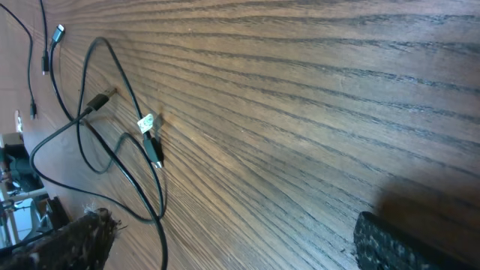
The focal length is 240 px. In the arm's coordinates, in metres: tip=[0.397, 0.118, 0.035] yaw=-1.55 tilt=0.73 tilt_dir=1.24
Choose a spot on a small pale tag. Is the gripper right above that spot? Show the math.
Small pale tag: at (145, 123)
Spot straight below the gripper: (291, 188)
Gap right in the image ≈ -0.136 m
Gap up in the image ≈ 0.022 m
Image right, in the arm's axes = (cos(yaw), sin(yaw)) = (cos(-1.55), sin(-1.55)) = (0.021, -1.000)
Image up, in the arm's axes = (-sin(yaw), cos(yaw)) = (1.000, 0.021)
Move = gap right × image right + gap up × image up = -0.136 × (0.021, -1.000) + 0.022 × (1.000, 0.021) = (0.019, 0.136) m
Goal = tip + move = (0.397, 0.118) + (0.019, 0.136) = (0.416, 0.254) m
Length of the move = √(0.019² + 0.136²) = 0.137 m
Lined up (within 0.02 m)? 0.137 ≥ 0.02, so no
